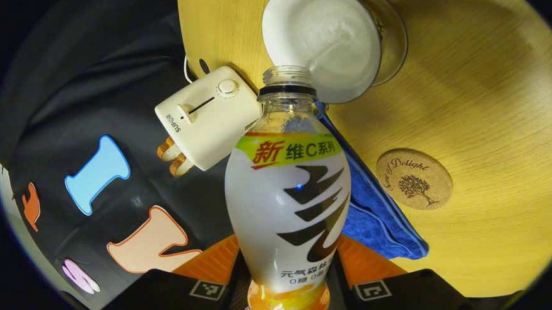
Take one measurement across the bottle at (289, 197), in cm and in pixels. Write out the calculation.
Physical size ≈ 5.4 cm
Edge pixels: (226, 197), (349, 197)
Apparent size = 349 − 226 = 123 px
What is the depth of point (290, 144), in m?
0.078
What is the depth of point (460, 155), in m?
0.119
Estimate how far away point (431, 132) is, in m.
0.131
